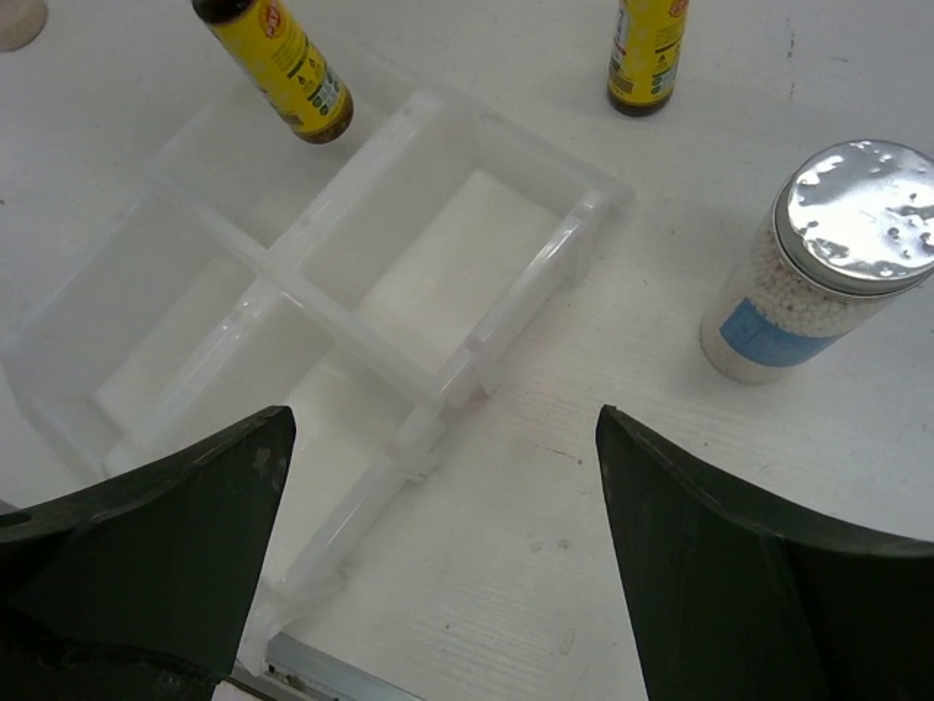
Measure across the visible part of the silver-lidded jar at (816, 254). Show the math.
True span ≈ 5.9 cm
Opposite edges: (777, 197), (862, 320)
Span in pixels = √((862 - 777)² + (320 - 197)²) = 150 px
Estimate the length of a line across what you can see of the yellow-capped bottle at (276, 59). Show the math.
True span ≈ 3.7 cm
Opposite edges: (252, 79), (305, 36)
Span in pixels = √((305 - 252)² + (79 - 36)²) = 68 px
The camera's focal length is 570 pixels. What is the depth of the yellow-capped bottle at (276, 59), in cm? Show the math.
Distance = focal length × true span / span in pixels = 570 × 3.7 / 68 = 31.0 cm
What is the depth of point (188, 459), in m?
0.104
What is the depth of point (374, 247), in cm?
35.9
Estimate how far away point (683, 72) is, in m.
0.395
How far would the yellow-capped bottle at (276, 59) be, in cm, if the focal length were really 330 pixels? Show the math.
Distance = focal length × true span / span in pixels = 330 × 3.7 / 68 = 18.0 cm
